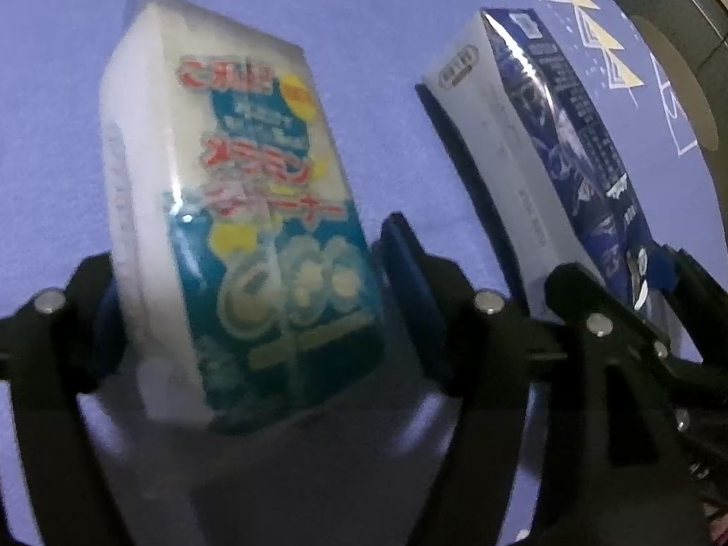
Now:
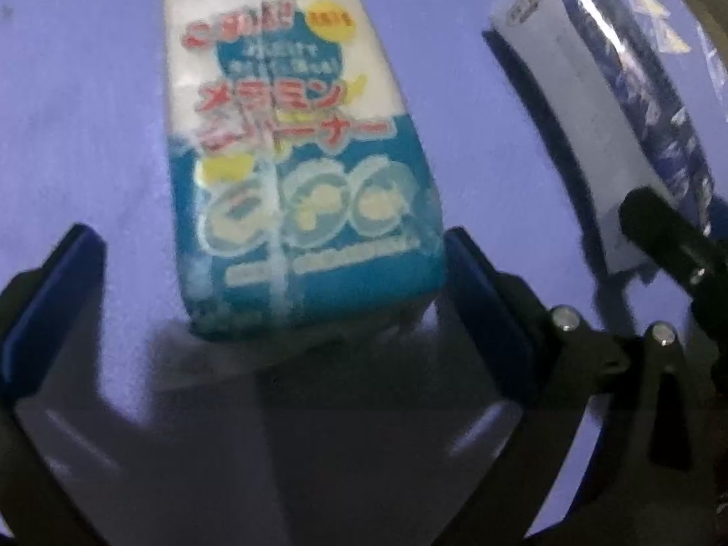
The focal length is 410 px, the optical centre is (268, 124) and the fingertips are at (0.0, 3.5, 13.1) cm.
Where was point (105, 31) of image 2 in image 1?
[30, 88]
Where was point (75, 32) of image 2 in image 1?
[1, 88]
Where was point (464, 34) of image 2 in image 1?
[395, 92]
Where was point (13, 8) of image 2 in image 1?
out of view
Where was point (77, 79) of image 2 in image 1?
[3, 140]
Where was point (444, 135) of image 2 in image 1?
[378, 202]
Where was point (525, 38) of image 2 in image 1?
[457, 103]
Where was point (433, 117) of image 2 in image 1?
[368, 186]
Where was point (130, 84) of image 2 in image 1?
[55, 149]
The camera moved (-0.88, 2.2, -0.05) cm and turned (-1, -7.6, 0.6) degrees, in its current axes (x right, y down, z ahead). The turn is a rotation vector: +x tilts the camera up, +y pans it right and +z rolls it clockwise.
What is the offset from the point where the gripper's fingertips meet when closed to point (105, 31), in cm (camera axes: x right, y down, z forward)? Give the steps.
Match in image 1: (30, 88)
Lens distortion: too large to triangulate
Depth by eye ~ 14.9 cm
Right of the camera ~ -6.4 cm
Down from the camera ~ -3.6 cm
Offset = (right, down, depth) - fingertips = (-6.4, -3.6, 14.9) - (0.0, 3.5, 13.1) = (-6.4, -7.1, 1.8) cm
Between the fingers? no
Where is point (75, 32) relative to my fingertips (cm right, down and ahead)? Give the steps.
Match in image 1: (1, 88)
Lens distortion: too large to triangulate
Depth by eye ~ 14.8 cm
Right of the camera ~ -7.7 cm
Down from the camera ~ -3.7 cm
Offset = (right, down, depth) - fingertips = (-7.7, -3.7, 14.8) - (0.0, 3.5, 13.1) = (-7.7, -7.2, 1.7) cm
Between the fingers? no
